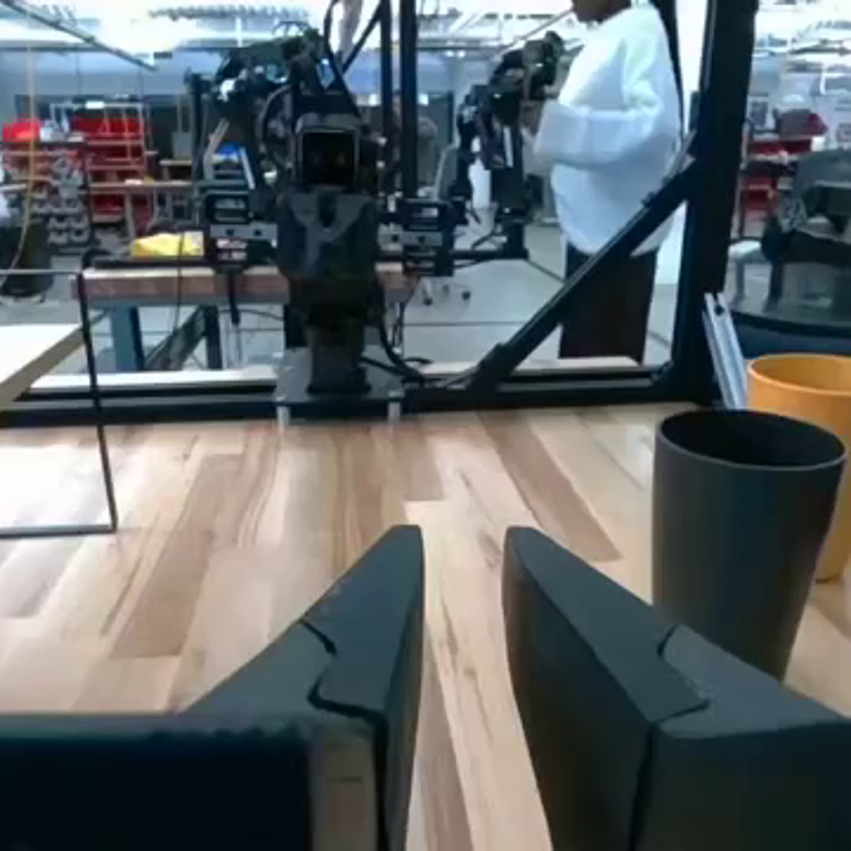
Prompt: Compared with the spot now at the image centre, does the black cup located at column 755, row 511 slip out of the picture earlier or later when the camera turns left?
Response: earlier

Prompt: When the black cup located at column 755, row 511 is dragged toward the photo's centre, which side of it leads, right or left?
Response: left

